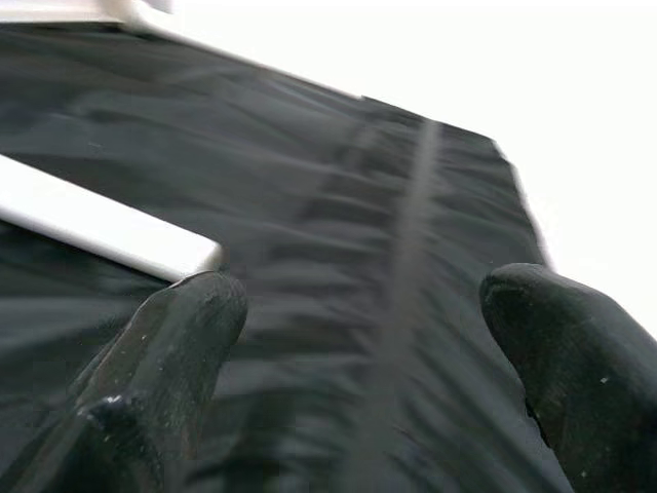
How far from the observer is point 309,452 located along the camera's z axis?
5.83 inches

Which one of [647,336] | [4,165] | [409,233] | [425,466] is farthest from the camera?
[409,233]

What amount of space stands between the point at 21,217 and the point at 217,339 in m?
0.161

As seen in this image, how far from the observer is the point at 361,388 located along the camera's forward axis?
17.1 cm

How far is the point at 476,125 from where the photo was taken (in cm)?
67.5

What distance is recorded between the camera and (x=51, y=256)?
0.599 feet

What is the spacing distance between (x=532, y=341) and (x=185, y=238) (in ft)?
0.548

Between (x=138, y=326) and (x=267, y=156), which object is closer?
(x=138, y=326)

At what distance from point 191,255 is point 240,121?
0.789 ft

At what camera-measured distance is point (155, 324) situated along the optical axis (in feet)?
0.224

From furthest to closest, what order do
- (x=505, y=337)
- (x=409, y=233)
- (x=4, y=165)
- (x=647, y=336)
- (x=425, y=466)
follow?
1. (x=409, y=233)
2. (x=4, y=165)
3. (x=425, y=466)
4. (x=505, y=337)
5. (x=647, y=336)

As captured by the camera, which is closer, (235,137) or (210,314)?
(210,314)

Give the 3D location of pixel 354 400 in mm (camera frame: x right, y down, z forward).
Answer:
(11, 62, 166)

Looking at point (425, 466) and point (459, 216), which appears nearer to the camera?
point (425, 466)

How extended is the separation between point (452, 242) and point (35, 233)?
25.5 cm

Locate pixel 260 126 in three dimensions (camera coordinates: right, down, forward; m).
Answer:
(-0.066, -0.114, 0.403)

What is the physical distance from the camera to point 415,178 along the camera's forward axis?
403 millimetres

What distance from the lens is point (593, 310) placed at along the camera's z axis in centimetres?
6.8

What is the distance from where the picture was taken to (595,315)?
67 millimetres

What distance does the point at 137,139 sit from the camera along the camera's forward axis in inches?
11.99

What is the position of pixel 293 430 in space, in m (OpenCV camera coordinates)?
(-0.013, 0.068, 0.151)

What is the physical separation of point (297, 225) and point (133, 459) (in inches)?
8.31

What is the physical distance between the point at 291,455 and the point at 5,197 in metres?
0.175
